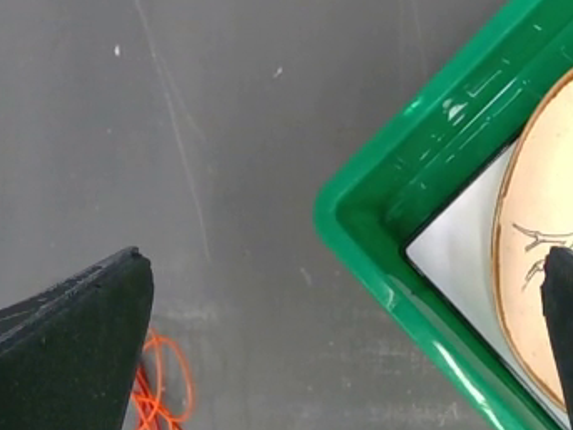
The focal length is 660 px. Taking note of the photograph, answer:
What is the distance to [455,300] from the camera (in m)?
0.319

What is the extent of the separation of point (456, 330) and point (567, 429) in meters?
0.068

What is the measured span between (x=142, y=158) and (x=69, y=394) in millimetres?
315

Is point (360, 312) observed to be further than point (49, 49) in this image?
No

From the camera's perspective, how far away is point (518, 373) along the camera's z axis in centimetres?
30.3

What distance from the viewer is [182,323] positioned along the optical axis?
1.311ft

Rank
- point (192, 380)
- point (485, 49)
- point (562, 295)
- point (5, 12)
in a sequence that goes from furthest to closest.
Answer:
point (5, 12) → point (192, 380) → point (485, 49) → point (562, 295)

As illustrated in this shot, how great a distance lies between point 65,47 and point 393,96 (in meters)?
0.225

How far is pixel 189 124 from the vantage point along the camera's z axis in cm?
40.5

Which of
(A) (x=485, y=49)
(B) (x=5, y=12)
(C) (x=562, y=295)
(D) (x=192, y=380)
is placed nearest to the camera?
(C) (x=562, y=295)

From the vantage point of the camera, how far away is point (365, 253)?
0.976ft

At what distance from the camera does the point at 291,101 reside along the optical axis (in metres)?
0.382

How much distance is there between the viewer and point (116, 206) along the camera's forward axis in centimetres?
42.1

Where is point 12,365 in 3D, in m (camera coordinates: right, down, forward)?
(-0.037, 0.020, 0.094)

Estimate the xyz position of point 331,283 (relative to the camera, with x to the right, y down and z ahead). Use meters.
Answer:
(0.026, 0.038, 0.367)

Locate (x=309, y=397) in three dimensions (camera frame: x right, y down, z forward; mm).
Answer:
(14, 100, 369)

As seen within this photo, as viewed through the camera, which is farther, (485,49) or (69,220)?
(69,220)

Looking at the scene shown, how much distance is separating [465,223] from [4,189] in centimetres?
30.5

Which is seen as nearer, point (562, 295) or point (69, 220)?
point (562, 295)

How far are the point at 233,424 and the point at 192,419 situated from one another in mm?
25

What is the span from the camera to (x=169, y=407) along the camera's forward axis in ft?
1.312

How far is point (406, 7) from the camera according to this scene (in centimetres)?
35.9

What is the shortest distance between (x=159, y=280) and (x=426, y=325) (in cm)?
18.3
